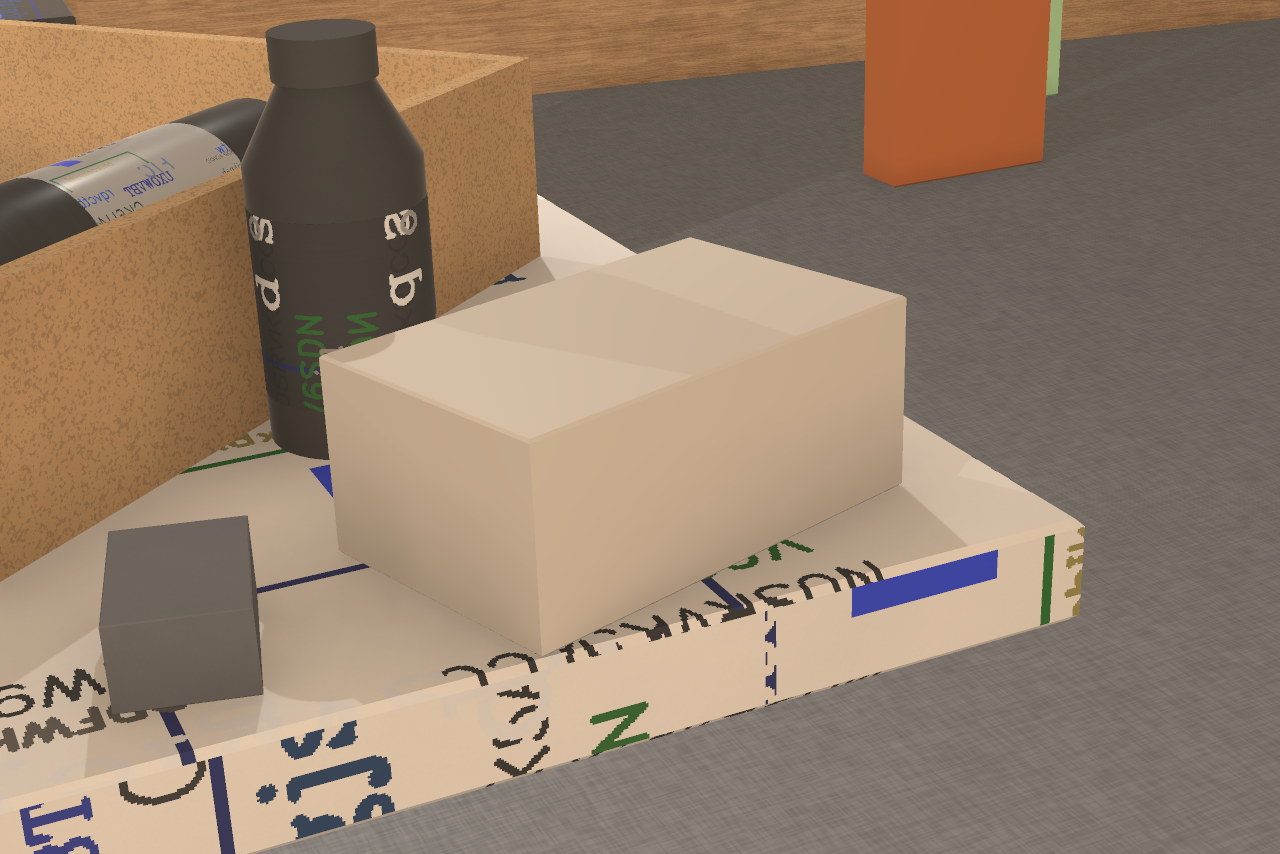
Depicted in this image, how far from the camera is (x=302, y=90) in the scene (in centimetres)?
51.7

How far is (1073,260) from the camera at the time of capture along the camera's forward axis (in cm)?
276.3

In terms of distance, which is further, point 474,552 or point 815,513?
point 815,513

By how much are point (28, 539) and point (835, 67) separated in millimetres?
3638

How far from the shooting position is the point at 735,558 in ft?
1.564

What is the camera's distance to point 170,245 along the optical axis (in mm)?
523

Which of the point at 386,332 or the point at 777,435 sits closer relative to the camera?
the point at 777,435

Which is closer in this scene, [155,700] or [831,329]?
[155,700]

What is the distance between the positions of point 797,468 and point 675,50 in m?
3.516

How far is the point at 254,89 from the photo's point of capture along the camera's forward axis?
2.422 feet

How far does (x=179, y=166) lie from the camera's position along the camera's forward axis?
63.6cm

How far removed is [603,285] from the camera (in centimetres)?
51.2

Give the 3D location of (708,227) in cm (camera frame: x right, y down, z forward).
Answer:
(10.7, -31.1, 297.0)

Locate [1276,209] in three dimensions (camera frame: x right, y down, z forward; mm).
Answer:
(989, -338, 2964)

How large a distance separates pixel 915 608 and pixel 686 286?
0.344ft

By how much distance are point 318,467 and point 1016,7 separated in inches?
108.93

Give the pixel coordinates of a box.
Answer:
(613,434)

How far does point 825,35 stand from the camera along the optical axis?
4001mm

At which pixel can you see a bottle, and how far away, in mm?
(330, 217), 518 mm
